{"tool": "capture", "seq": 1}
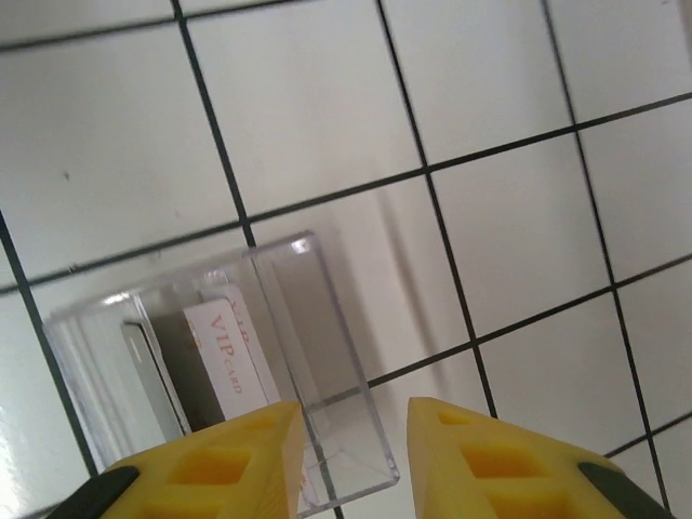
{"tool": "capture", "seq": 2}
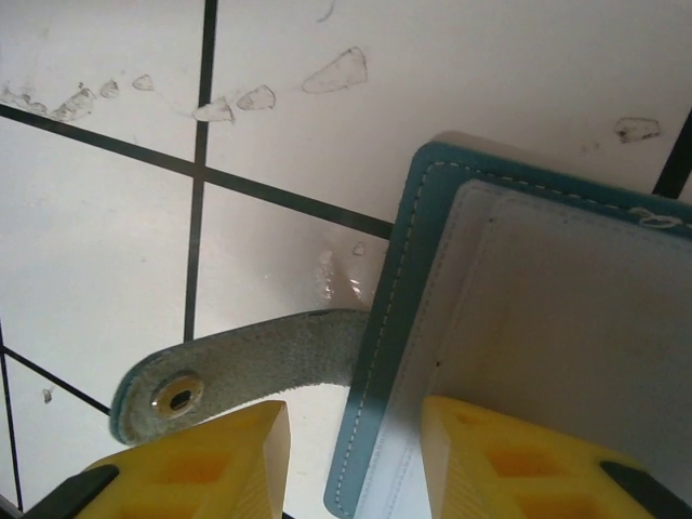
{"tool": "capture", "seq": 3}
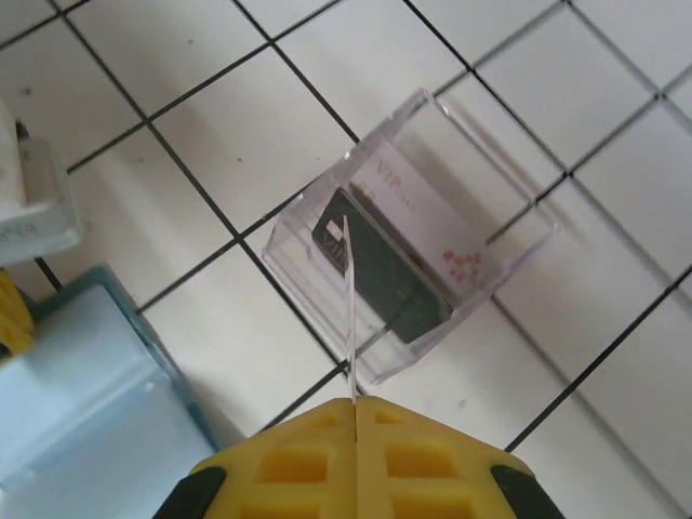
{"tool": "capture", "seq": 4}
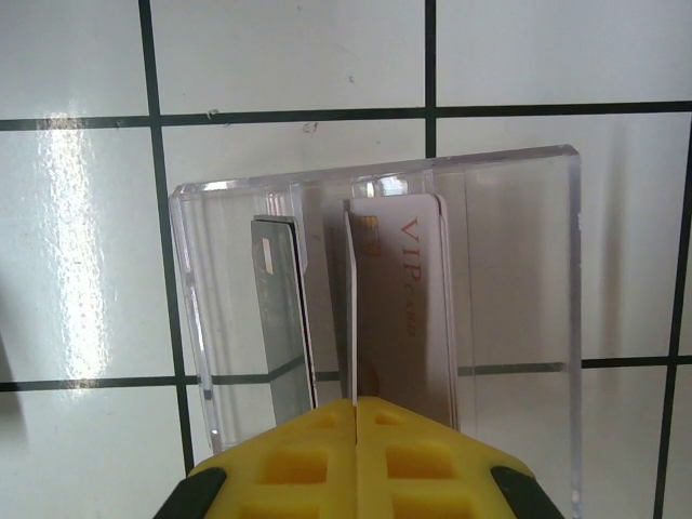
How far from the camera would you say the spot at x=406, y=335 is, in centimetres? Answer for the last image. 10.3 centimeters.
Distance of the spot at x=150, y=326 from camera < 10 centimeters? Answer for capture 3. No.
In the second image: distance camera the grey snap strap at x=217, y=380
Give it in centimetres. 8.6 centimeters.
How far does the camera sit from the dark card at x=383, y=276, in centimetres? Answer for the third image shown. 23.1 centimeters.
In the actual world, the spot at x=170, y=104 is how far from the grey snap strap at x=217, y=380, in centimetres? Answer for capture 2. 7.2 centimeters.
